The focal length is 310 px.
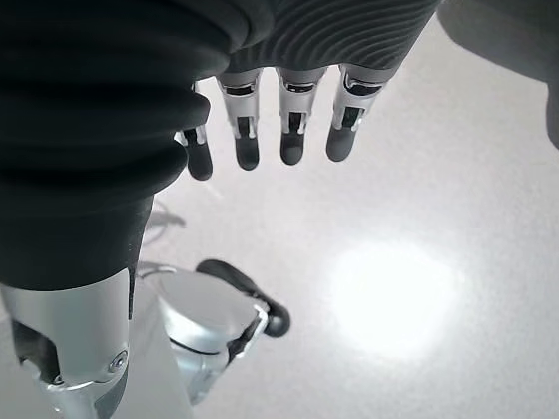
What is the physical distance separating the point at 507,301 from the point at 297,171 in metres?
0.46

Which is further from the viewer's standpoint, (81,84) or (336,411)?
(336,411)

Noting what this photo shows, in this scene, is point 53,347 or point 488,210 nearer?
point 53,347

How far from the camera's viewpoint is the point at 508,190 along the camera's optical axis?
2.009ft

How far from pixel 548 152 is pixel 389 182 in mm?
322

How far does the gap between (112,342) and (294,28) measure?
0.08 meters

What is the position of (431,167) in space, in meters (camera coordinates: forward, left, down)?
(0.623, -0.305, -0.083)

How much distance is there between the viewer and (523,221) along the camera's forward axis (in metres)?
0.60

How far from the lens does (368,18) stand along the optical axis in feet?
0.23

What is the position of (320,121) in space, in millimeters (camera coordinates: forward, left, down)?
(646, -88, -183)

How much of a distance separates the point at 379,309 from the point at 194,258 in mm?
367

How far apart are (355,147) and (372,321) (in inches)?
13.49

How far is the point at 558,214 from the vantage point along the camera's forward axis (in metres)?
0.60

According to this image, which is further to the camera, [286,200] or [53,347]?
[286,200]

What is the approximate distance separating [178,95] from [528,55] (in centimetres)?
87.7

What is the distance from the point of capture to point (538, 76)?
0.66 meters

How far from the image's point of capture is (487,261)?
586 mm

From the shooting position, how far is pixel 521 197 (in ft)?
2.00

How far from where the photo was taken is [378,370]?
1.814 ft

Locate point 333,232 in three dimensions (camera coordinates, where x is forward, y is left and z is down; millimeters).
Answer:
(602, -108, 48)

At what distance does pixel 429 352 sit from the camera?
1.828 feet
